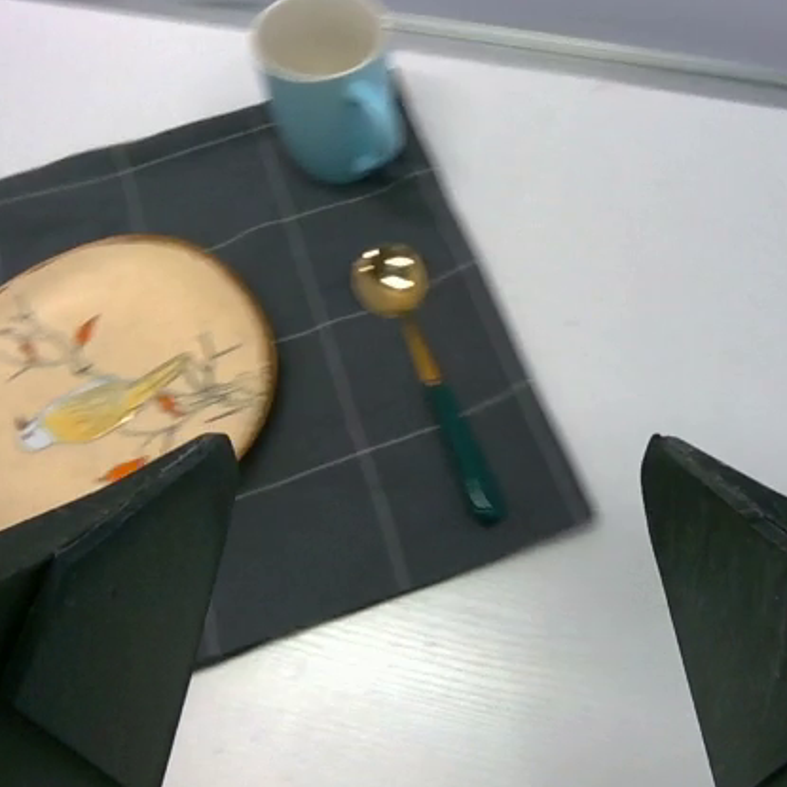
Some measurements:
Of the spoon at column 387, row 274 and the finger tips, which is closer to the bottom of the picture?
The finger tips
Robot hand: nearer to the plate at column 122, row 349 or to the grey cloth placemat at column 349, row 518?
The grey cloth placemat
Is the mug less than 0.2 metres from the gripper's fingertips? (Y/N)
N
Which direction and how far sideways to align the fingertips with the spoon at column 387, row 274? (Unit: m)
Left: 0.030 metres
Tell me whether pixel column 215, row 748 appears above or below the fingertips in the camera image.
Below
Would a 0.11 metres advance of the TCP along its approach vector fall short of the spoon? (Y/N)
Y
